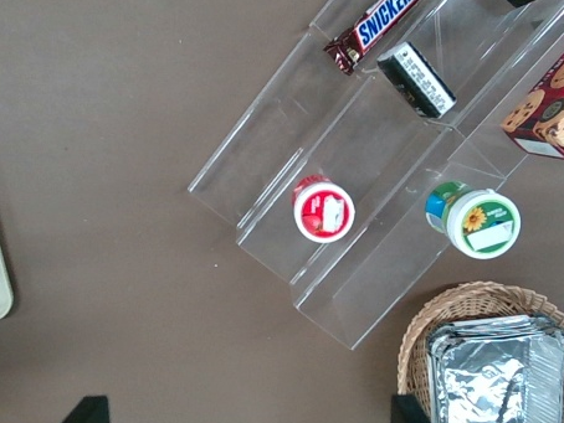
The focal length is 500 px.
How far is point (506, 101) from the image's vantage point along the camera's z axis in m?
0.570

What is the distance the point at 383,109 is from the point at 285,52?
133 mm

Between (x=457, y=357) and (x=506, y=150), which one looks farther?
(x=457, y=357)

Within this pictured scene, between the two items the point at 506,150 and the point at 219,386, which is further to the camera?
the point at 219,386

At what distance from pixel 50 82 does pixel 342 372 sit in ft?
1.677

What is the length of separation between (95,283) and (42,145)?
0.178m

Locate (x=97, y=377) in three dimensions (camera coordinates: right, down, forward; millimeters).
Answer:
(-244, 221, 650)

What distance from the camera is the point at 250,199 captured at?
1.980 ft

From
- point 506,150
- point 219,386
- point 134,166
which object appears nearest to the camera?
point 506,150

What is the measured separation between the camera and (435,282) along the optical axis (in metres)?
0.643

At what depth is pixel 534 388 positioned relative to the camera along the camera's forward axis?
0.613 m

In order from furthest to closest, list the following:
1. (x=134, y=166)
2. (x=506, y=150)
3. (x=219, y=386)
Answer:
1. (x=219, y=386)
2. (x=134, y=166)
3. (x=506, y=150)

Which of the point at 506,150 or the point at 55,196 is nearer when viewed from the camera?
the point at 506,150

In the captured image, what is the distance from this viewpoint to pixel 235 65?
1.881ft

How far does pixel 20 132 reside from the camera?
579mm

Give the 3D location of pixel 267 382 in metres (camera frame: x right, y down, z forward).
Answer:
(-0.019, 0.232, 0.659)

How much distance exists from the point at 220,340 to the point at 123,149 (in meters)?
0.272

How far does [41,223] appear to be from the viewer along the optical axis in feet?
1.980

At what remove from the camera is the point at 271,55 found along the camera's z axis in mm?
571

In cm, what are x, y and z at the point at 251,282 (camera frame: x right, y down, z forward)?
(-3.9, 9.1, 62.9)

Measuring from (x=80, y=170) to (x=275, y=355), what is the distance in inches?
13.35

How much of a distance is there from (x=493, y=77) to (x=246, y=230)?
1.050 ft

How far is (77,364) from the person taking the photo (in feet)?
2.116
